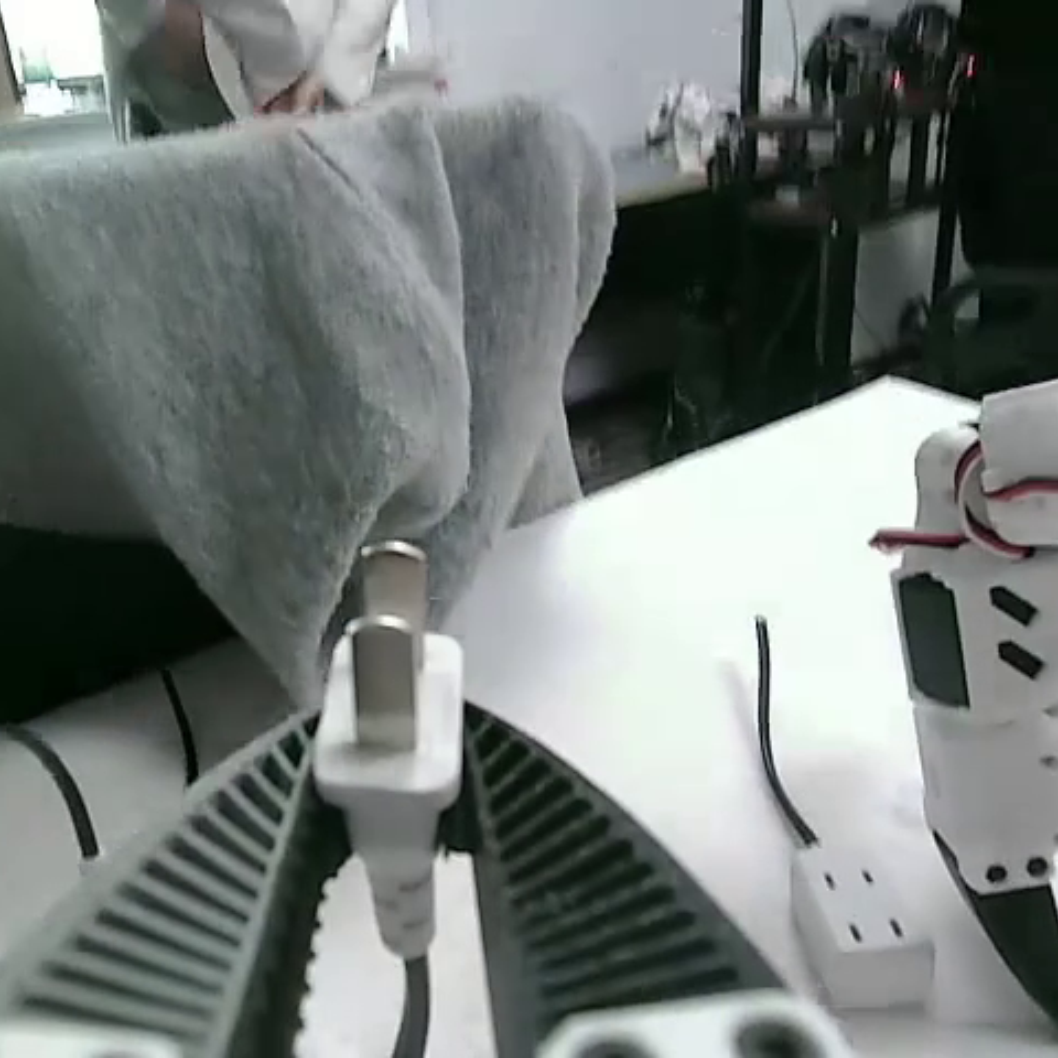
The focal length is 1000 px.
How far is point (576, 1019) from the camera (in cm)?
8.2
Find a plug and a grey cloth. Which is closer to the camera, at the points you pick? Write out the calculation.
Plug: at (867, 953), depth: about 27.8 cm
Grey cloth: at (265, 347), depth: about 36.4 cm
Depths: 27.8 < 36.4
Answer: plug
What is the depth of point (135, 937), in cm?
8.7
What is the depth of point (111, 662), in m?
0.496
